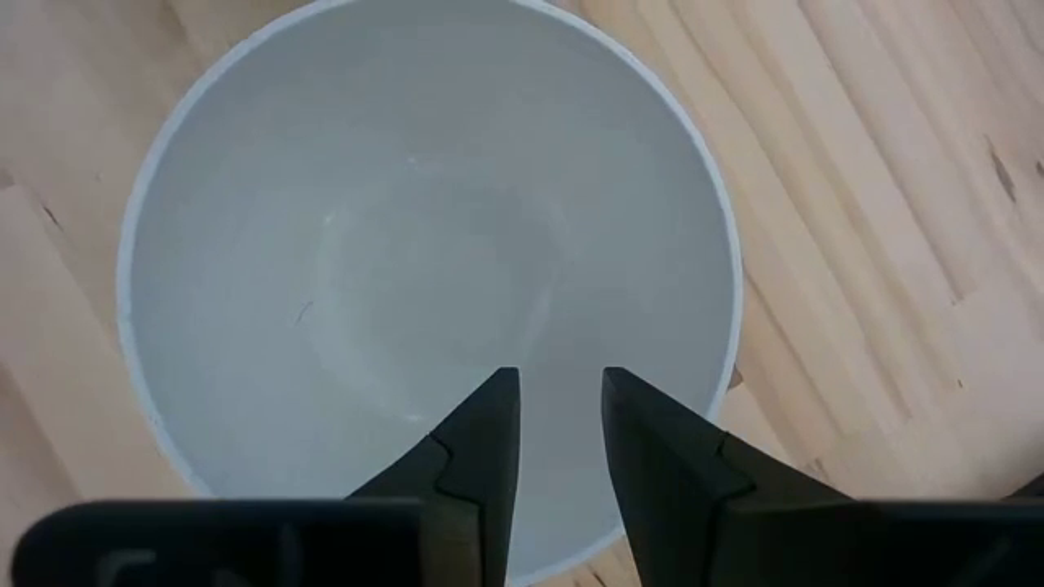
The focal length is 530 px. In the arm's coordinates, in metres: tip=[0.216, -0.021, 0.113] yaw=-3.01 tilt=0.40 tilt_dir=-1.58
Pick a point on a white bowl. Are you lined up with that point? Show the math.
White bowl: pixel (429, 212)
Where the gripper would land: (527, 352)
Offset right in the picture ≈ -0.042 m
Offset up in the picture ≈ 0.059 m
Picture right, in the arm's axes = (cos(yaw), sin(yaw)) = (cos(-3.01), sin(-3.01)) = (-0.991, -0.131)
Picture up, in the arm's axes = (-sin(yaw), cos(yaw)) = (0.131, -0.991)
Move = offset right × picture right + offset up × picture up = -0.042 × (-0.991, -0.131) + 0.059 × (0.131, -0.991) = (0.049, -0.053) m
New position = tip + move = (0.216, -0.021) + (0.049, -0.053) = (0.265, -0.074) m
Length of the move = √(0.049² + (-0.053)²) = 0.072 m
Lined up (within 0.02 m)? 0.072 ≥ 0.02, so no
